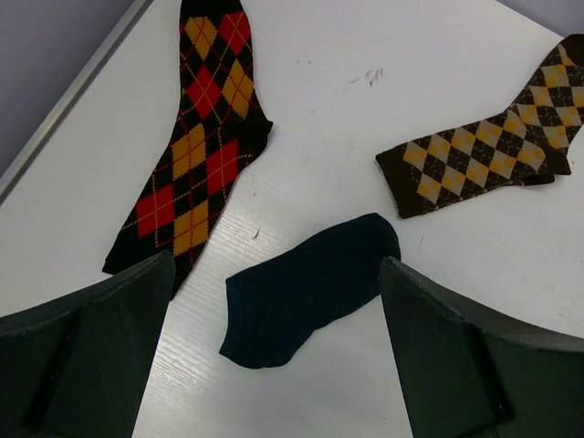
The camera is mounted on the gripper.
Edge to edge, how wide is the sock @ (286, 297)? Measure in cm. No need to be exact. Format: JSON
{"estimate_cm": 8}
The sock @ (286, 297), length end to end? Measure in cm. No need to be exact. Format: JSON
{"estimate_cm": 18}
